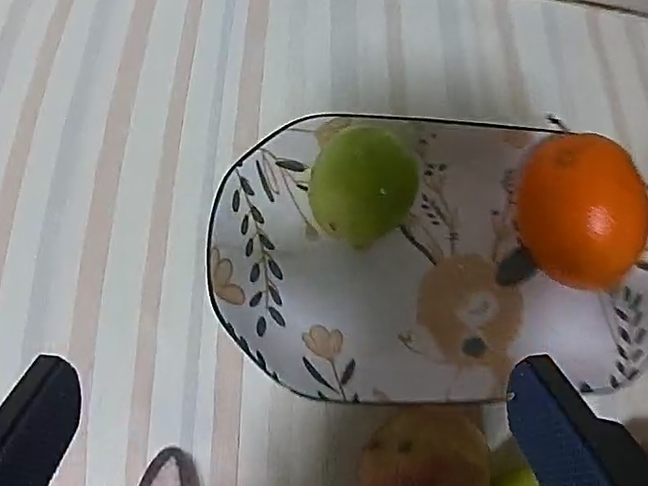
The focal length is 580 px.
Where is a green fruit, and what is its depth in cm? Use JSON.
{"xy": [363, 181], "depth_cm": 27.1}
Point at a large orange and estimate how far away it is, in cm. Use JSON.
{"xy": [582, 210], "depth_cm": 25.6}
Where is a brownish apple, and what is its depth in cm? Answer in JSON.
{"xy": [423, 473], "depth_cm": 21.8}
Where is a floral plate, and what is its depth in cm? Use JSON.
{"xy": [249, 302], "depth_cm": 28.6}
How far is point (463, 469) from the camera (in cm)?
21.8
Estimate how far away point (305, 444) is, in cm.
27.5
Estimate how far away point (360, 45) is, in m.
0.37
